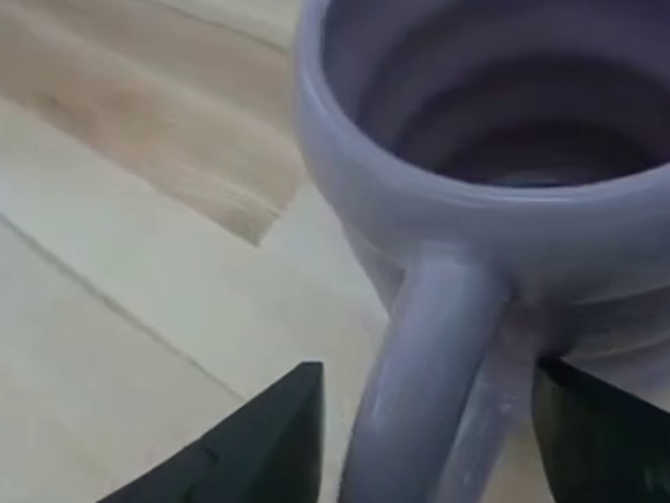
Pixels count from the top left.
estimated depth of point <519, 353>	11 centimeters
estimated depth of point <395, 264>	9 centimeters
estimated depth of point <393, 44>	12 centimeters
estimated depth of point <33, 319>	24 centimeters
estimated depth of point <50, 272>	24 centimeters
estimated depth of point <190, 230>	23 centimeters
